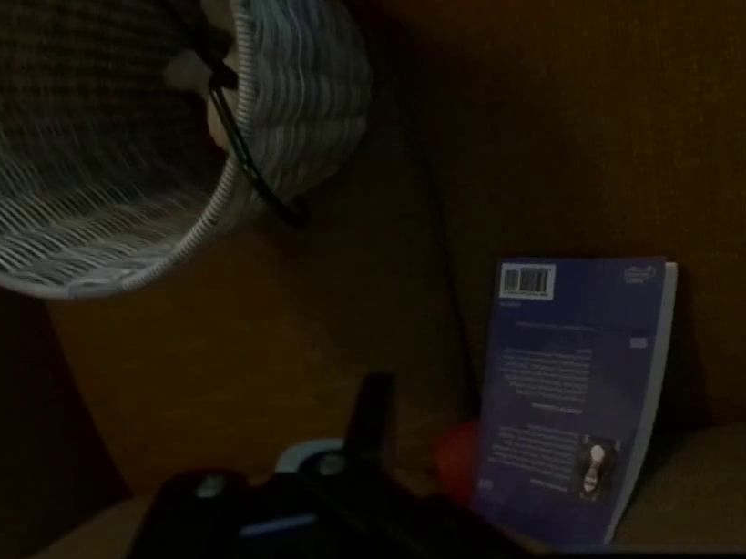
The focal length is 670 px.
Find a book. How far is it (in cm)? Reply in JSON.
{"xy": [582, 315], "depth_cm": 54.7}
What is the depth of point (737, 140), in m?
0.49
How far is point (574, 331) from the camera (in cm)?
54.9
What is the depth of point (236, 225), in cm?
40.0
